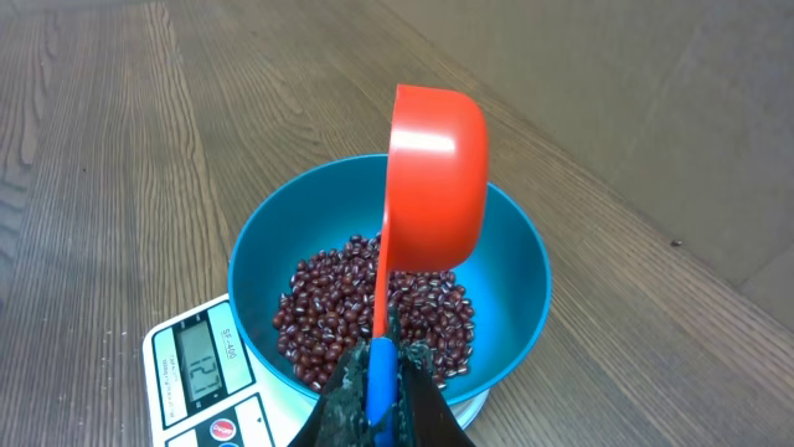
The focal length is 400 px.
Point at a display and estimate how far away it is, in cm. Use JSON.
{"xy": [200, 365], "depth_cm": 25.8}
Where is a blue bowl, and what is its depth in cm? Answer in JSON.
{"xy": [324, 209], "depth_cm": 27.8}
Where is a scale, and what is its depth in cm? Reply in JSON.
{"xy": [221, 404], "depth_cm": 24.0}
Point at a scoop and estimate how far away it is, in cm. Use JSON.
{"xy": [437, 171], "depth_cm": 10.9}
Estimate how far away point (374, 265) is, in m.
0.277
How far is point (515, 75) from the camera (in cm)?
51.1
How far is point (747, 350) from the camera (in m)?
0.299
